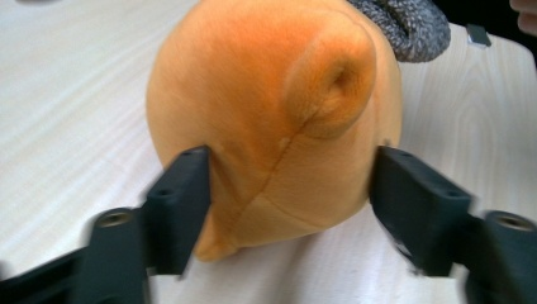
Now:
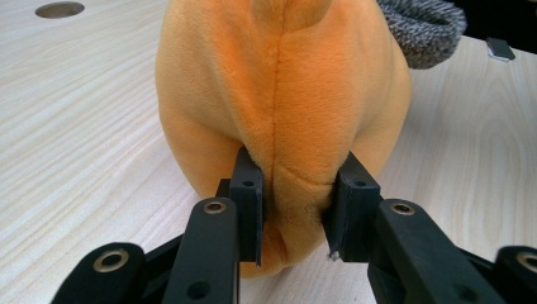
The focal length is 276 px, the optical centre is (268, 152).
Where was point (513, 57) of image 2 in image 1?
[490, 44]
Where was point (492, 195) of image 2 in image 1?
[467, 176]
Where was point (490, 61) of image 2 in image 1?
[469, 48]
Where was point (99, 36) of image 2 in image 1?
[88, 24]
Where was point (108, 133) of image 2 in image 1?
[112, 128]
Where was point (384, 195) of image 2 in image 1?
hidden
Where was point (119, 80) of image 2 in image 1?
[116, 72]
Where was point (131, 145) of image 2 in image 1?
[137, 138]
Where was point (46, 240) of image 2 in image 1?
[69, 232]
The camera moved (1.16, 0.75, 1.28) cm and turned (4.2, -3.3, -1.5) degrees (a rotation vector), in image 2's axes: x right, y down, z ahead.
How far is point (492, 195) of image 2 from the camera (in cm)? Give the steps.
Match in image 1: (467, 176)
Lens distortion: small
Corrected for the turn = (467, 176) rotated by (-4.2, 3.3, 1.5) degrees = (493, 204)
Shift in y = 204 − 195 = 9 px, too small to triangulate
Depth ≈ 17.6 cm
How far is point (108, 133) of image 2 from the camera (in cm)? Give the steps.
Match in image 1: (112, 128)
Lens distortion: small
Corrected for the turn = (112, 128) rotated by (-4.2, 3.3, 1.5) degrees = (133, 145)
Shift in x = 133 − 108 = 25 px
Pixels from centre = 133 − 268 = -135 px
Depth = (focal length × move right − pixels from centre × move ahead) / shift = (276 × 1.16 − (-135) × 1.28) / 25 = (320.16 − (-172.8)) / 25 = 492.96 / 25 = 19.7 cm
